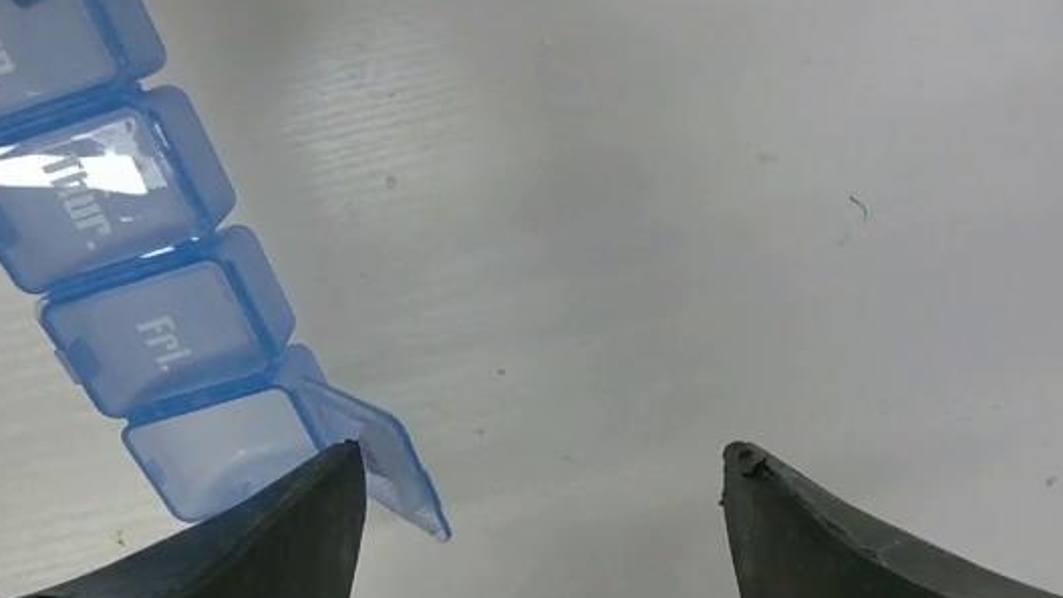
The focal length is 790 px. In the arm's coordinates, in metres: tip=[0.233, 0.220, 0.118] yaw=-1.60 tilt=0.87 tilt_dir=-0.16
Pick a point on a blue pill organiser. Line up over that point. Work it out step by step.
Blue pill organiser: pixel (85, 176)
Where the gripper would land: (494, 410)
Gap right in the picture ≈ -0.080 m
Gap up in the picture ≈ 0.051 m
Picture right, in the arm's axes = (cos(yaw), sin(yaw)) = (cos(-1.60), sin(-1.60)) = (-0.029, -1.000)
Picture up, in the arm's axes = (-sin(yaw), cos(yaw)) = (1.000, -0.029)
Move = gap right * picture right + gap up * picture up = -0.080 * (-0.029, -1.000) + 0.051 * (1.000, -0.029) = (0.053, 0.079) m
New position = tip + move = (0.233, 0.220) + (0.053, 0.079) = (0.286, 0.299) m
Length of the move = sqrt(0.053^2 + 0.079^2) = 0.095 m
Already lined up (within 0.02 m)? 0.095 >= 0.02, so no
